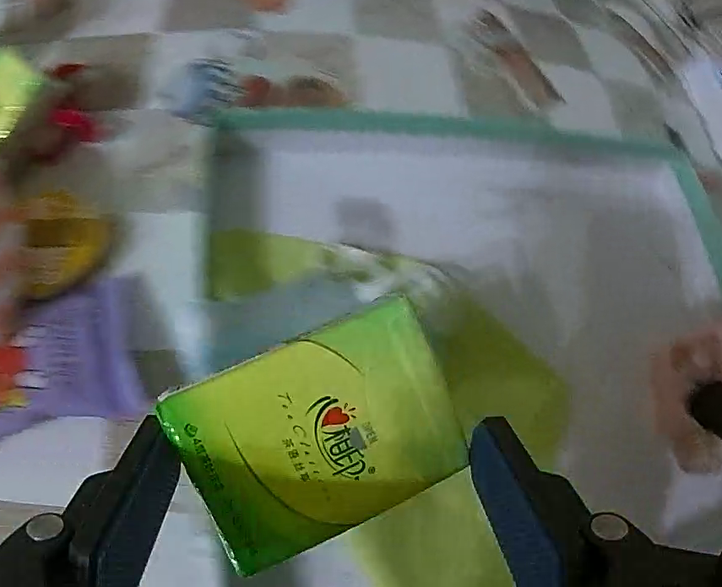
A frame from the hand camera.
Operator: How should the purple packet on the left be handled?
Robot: Grip it gently to avoid crushing it
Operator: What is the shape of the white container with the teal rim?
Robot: Rectangular
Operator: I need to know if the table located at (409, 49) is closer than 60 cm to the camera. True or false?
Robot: true
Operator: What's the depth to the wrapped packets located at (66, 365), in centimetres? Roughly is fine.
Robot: The depth is 17 cm.
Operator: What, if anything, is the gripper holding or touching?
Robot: A green and yellow packet with a red heart logo
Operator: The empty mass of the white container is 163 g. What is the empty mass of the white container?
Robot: 163 g
